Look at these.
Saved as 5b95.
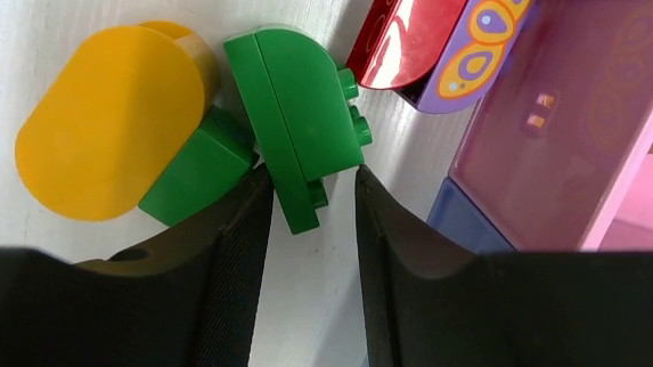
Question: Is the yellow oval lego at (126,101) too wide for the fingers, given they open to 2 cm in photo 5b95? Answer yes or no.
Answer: yes

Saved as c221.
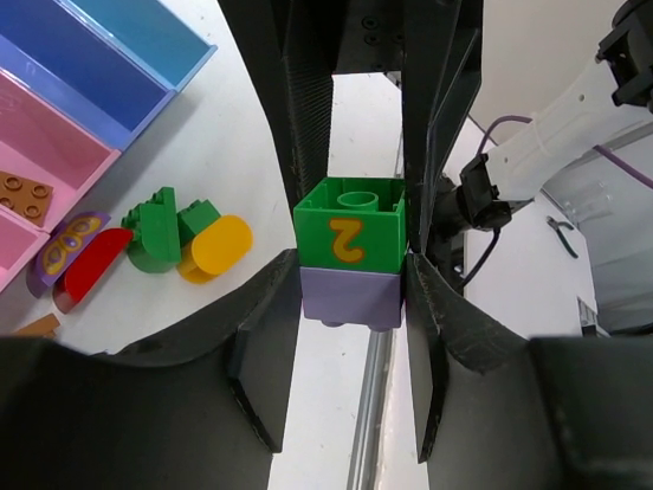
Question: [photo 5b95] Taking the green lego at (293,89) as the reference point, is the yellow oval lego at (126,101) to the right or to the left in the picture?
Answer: left

